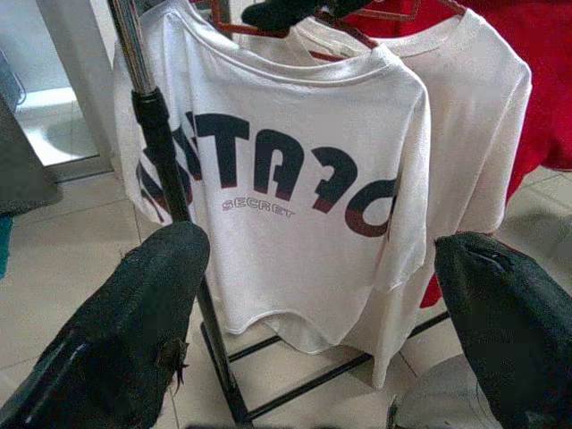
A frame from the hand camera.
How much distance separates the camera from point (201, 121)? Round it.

17 inches

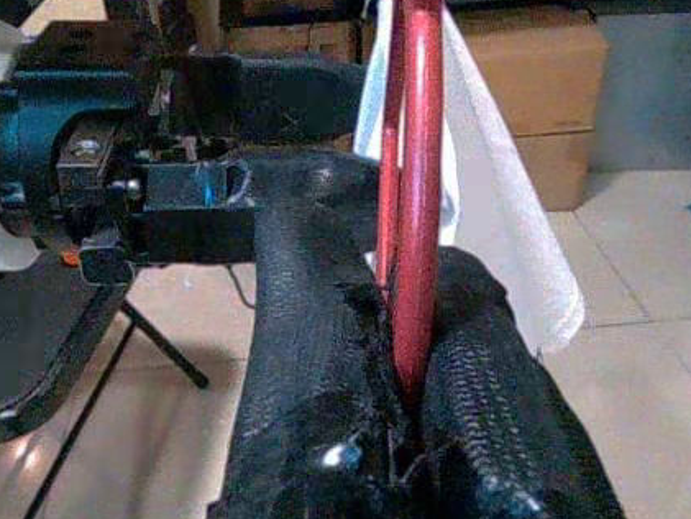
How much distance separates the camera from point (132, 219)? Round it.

6 inches

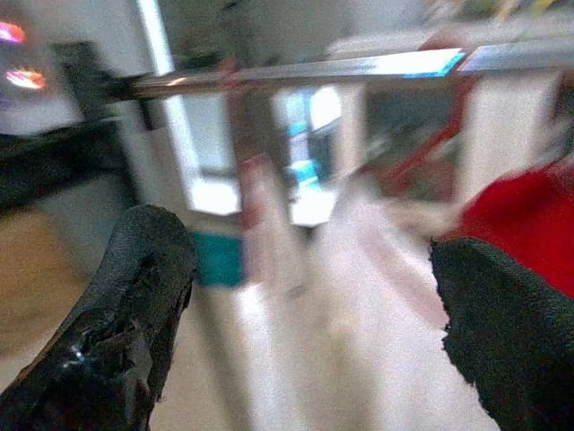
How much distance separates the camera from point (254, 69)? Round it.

11 inches

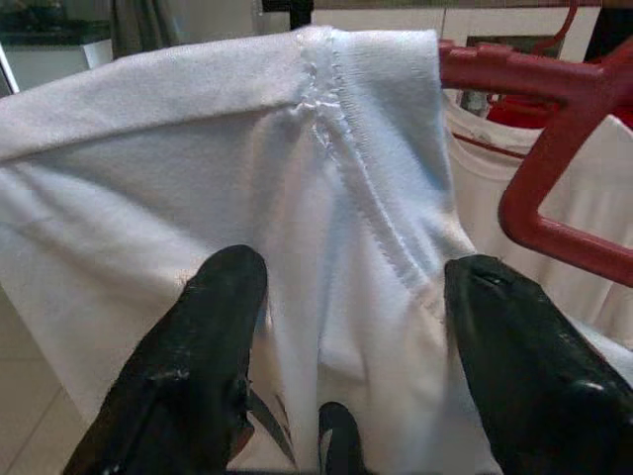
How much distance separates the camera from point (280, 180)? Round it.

4 inches

